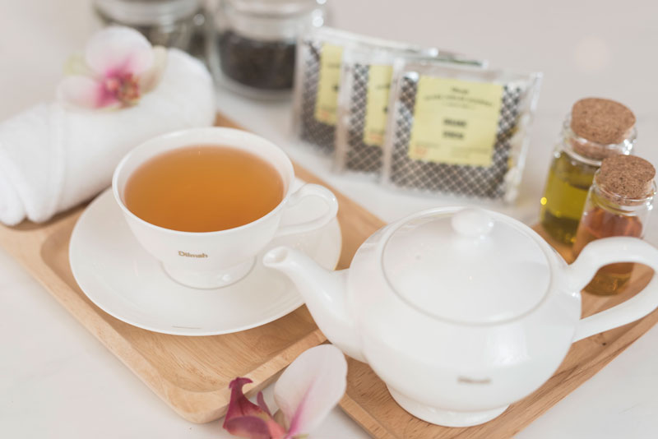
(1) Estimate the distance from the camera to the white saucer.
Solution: 60.1 cm
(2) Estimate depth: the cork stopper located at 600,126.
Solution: 63.2 cm
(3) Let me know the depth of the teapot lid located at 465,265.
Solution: 50.3 cm
